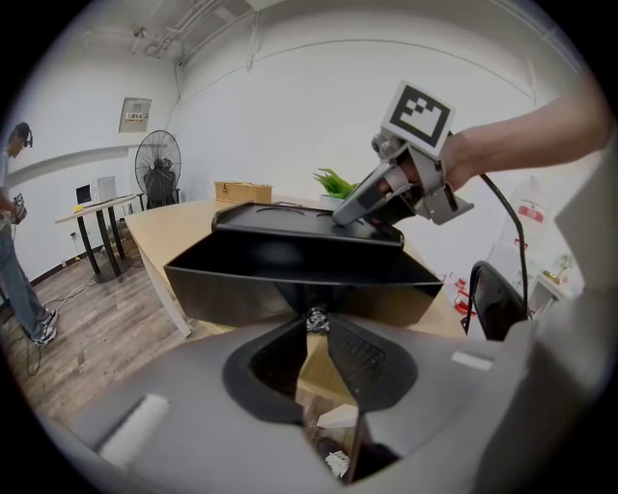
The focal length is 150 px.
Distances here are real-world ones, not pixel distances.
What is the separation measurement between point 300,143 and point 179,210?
895mm

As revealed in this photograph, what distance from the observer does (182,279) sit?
10.1cm

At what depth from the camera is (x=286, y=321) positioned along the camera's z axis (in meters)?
0.085

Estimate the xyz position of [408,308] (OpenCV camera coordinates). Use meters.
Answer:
(0.099, 0.063, 0.124)

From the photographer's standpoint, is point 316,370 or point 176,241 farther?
point 176,241

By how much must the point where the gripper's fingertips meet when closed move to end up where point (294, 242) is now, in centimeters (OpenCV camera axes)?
(-2.6, -5.7, 5.1)

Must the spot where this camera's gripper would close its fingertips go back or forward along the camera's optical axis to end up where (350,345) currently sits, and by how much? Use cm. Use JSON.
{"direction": "back", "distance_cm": 3.5}

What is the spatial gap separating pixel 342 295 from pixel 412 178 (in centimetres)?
14.5

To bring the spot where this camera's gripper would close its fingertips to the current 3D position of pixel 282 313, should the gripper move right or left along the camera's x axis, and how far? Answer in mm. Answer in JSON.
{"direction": "left", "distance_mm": 31}

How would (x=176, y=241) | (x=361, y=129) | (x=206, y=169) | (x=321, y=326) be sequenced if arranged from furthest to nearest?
(x=206, y=169)
(x=361, y=129)
(x=176, y=241)
(x=321, y=326)

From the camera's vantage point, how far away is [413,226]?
2.755 feet

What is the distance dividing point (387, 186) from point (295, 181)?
3.328 ft

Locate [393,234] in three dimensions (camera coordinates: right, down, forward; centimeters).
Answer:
(11.4, -1.5, 18.3)

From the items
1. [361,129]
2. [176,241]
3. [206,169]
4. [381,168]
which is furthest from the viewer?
[206,169]

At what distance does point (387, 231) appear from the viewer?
19.7cm

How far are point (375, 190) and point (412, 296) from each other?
0.387ft

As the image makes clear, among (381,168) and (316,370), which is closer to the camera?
(316,370)

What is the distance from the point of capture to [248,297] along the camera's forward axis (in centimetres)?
10.8

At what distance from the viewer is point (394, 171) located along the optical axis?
5.27 inches

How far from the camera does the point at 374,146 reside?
168mm

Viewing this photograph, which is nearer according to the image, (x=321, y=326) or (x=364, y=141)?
(x=321, y=326)

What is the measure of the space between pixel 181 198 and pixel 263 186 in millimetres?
2186

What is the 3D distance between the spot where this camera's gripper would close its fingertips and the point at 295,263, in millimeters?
74

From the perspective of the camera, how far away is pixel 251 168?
1.150m

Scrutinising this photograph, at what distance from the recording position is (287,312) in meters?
0.114

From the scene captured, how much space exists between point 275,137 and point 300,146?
24.5cm

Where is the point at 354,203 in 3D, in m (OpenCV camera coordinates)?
(0.054, -0.052, 0.168)
